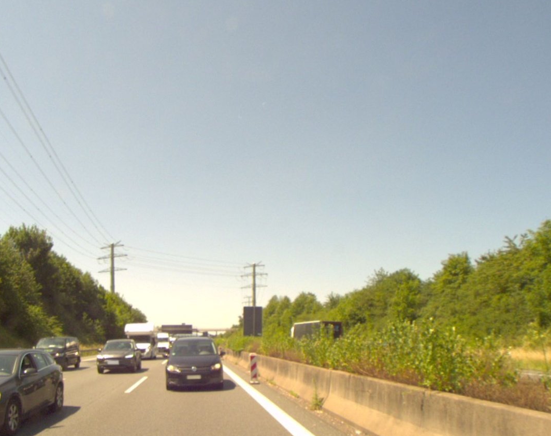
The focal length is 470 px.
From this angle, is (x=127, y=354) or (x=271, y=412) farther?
(x=127, y=354)

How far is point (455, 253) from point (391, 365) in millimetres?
54873

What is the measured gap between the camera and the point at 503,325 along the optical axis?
41.6m

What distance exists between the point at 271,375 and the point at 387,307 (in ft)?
189

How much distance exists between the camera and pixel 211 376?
524 inches

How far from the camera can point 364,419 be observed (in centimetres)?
742

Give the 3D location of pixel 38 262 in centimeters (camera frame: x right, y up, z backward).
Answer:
(-3438, -564, -6435)

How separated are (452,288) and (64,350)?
42.5 meters

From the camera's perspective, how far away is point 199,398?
12173 millimetres

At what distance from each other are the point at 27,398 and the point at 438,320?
163ft

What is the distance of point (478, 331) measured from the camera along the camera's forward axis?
42.7m

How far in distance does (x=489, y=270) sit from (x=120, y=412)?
146 feet

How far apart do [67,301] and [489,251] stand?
5990 centimetres

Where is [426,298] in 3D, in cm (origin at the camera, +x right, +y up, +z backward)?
(1794, -1025, -6135)

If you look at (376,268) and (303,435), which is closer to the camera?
(303,435)

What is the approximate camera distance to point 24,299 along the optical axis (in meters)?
45.6

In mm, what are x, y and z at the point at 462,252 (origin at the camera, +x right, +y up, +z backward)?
(22437, -4934, -64223)

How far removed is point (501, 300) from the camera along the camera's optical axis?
45.2 metres

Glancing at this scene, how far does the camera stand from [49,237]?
66615 mm

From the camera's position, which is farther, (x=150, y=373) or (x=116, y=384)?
(x=150, y=373)

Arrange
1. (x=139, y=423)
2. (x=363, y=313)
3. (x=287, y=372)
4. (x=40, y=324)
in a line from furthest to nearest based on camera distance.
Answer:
(x=363, y=313)
(x=40, y=324)
(x=287, y=372)
(x=139, y=423)

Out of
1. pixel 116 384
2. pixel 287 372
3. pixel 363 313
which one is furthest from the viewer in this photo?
pixel 363 313

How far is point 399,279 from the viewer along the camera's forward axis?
237 ft
